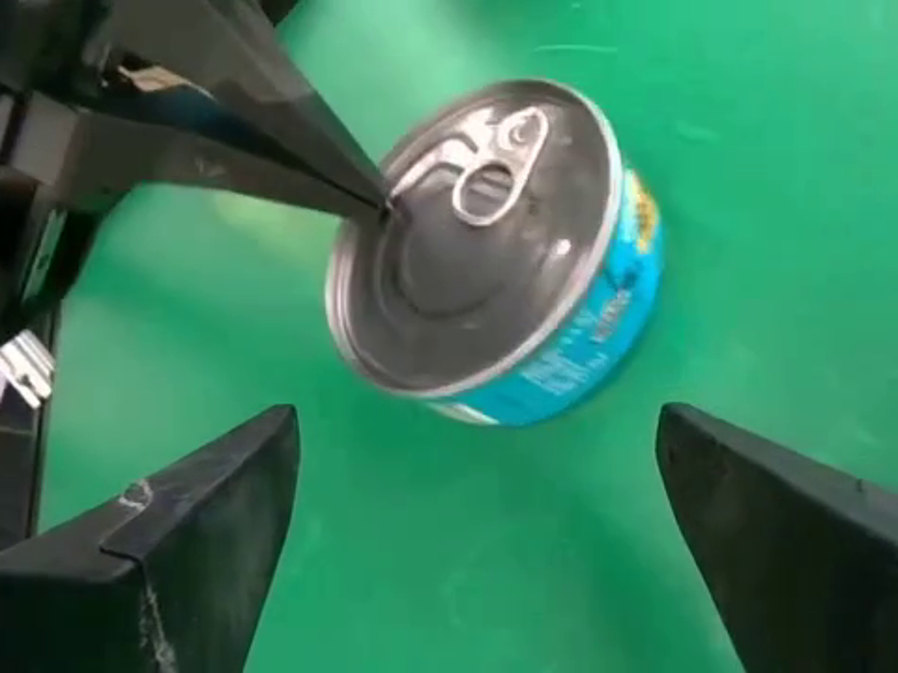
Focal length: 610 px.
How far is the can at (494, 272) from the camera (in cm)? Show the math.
Real size ≈ 7.6 cm
Endpoints: (413, 397), (600, 113)
Size in the image = √((600 − 413)² + (397 − 113)²) = 340 px
Depth = focal length × real size / size in the image = 610 × 7.6 / 340 = 13.6 cm
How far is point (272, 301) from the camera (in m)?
0.248
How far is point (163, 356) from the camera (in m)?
0.288
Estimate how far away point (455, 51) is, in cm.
23.7
